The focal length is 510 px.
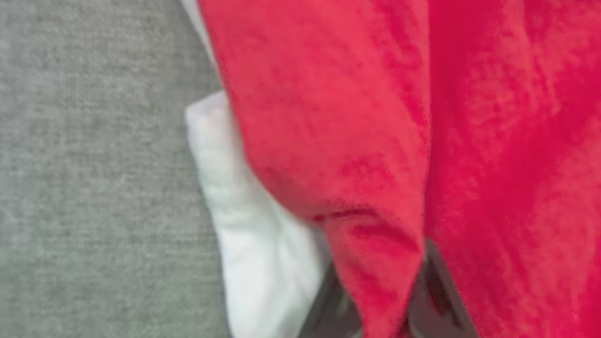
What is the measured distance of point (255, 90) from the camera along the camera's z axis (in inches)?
3.98

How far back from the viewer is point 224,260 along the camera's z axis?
104mm

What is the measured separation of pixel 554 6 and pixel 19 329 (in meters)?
0.136

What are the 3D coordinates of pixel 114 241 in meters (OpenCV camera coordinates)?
(-0.036, 0.014, 0.104)

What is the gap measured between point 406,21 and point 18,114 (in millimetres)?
77

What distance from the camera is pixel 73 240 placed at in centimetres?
10.3

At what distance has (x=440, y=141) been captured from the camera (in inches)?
4.33

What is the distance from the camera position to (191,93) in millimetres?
107

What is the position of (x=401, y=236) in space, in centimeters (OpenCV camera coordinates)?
(1.8, 1.2, 8.9)

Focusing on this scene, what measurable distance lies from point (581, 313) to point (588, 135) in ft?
0.141

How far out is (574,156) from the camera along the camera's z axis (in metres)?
0.114

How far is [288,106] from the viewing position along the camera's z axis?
0.321 feet

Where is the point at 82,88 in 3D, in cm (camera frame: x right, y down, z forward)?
(-4.1, -1.5, 10.4)

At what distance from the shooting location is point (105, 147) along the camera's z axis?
10.3 centimetres

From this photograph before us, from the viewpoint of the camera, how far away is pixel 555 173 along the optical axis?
0.113 metres

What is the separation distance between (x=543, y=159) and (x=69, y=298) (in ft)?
0.348

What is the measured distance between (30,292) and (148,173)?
32 millimetres
